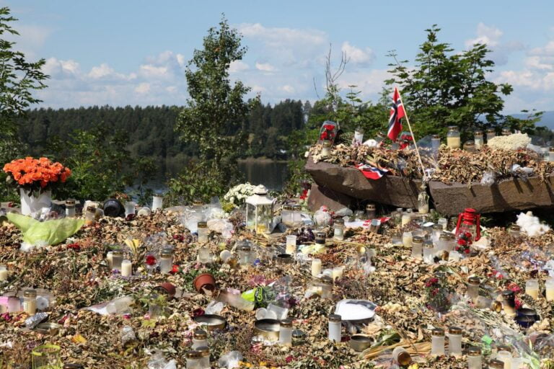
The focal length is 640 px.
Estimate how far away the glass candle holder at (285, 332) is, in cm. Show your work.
Edge pixels: (286, 318), (285, 346)
Physical size ≈ 22.7 cm
Apparent size = √((286 - 285)² + (346 - 318)²) = 28 px
Distance from the camera = focal length · physical size / apparent size = 640 · 22.7 / 28 = 518.9 cm
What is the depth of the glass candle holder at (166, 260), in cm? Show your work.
Edge pixels: (166, 247), (165, 273)
Physical size ≈ 28.5 cm
Apparent size = √((166 - 165)² + (273 - 247)²) = 26 px
Distance from the camera = focal length · physical size / apparent size = 640 · 28.5 / 26 = 701.5 cm
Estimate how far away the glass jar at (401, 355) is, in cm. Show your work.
Edge pixels: (401, 346), (401, 366)
Physical size ≈ 15.4 cm
Apparent size = 366 - 346 = 20 px
Distance from the camera = focal length · physical size / apparent size = 640 · 15.4 / 20 = 492.8 cm
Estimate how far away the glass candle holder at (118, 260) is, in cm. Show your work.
Edge pixels: (118, 250), (117, 270)
Physical size ≈ 21.1 cm
Apparent size = √((118 - 117)² + (270 - 250)²) = 20 px
Distance from the camera = focal length · physical size / apparent size = 640 · 21.1 / 20 = 675.2 cm
